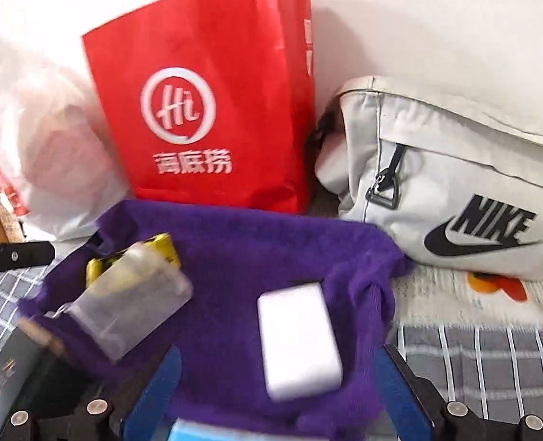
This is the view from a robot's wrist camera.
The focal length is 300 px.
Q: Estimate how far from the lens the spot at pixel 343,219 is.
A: 30.3 centimeters.
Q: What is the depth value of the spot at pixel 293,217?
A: 30.5 centimeters.
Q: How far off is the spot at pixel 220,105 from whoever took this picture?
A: 26.4 centimeters.
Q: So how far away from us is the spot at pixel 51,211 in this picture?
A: 32.4 centimeters.
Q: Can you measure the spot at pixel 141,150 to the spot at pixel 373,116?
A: 25.4 centimeters.
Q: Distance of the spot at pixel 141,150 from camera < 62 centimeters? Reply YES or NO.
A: YES.
